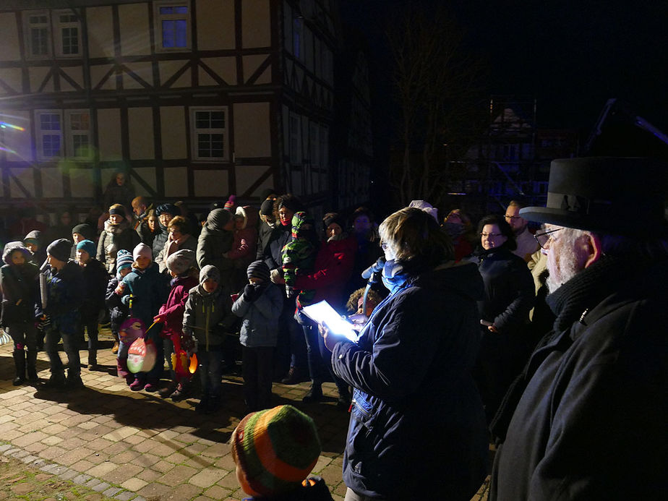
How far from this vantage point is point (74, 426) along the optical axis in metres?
4.89

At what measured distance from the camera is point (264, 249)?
21.4 ft

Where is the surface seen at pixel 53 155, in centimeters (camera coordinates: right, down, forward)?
(-825, -279, 1413)

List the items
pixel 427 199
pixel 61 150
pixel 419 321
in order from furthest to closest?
1. pixel 427 199
2. pixel 61 150
3. pixel 419 321

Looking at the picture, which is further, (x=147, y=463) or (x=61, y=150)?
(x=61, y=150)

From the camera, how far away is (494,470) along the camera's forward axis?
172cm

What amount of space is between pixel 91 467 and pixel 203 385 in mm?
1390

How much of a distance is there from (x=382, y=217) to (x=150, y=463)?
79.2ft

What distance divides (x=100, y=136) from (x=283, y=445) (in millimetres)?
13844

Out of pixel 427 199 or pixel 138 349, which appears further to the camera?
pixel 427 199

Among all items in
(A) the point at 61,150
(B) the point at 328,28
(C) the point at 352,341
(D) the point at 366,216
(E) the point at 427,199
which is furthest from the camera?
(E) the point at 427,199

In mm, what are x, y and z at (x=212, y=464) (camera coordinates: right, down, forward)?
(-1056, 1854, 4156)

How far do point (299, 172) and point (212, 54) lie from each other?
13.3 feet

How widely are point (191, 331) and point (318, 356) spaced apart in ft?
4.82

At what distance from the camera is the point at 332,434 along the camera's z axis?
4.71 m

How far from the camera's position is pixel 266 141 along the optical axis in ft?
41.9

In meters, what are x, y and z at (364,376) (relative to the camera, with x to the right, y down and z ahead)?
(0.14, 0.55, 2.11)

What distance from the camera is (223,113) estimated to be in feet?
42.4

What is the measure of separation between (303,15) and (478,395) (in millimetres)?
14473

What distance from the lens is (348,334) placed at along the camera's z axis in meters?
2.73

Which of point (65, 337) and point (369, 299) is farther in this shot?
point (65, 337)

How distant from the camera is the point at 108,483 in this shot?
3.87 meters

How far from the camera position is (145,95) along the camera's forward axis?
43.0ft
